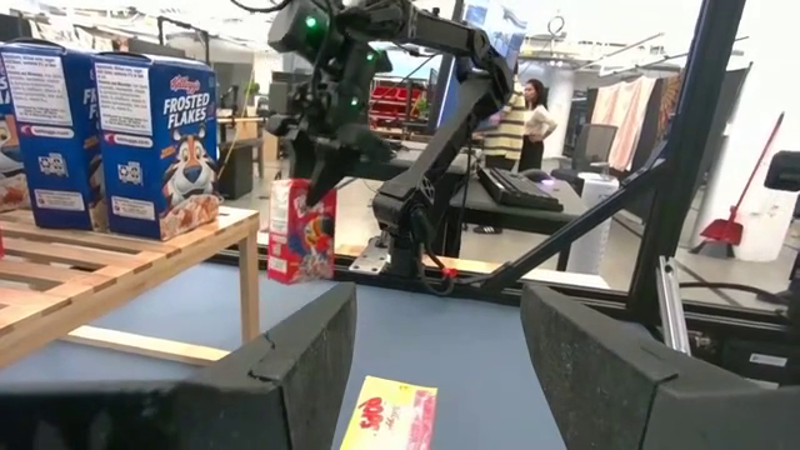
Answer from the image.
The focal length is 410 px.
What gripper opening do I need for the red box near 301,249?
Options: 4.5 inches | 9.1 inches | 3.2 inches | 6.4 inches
3.2 inches
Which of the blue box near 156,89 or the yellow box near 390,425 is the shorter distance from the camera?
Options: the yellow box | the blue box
the yellow box
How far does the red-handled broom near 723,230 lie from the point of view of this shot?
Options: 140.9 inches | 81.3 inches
140.9 inches
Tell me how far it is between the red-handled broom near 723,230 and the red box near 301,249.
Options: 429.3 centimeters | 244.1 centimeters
429.3 centimeters
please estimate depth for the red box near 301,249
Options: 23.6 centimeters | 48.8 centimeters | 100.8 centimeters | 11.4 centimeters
48.8 centimeters
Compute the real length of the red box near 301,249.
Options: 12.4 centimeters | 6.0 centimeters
12.4 centimeters
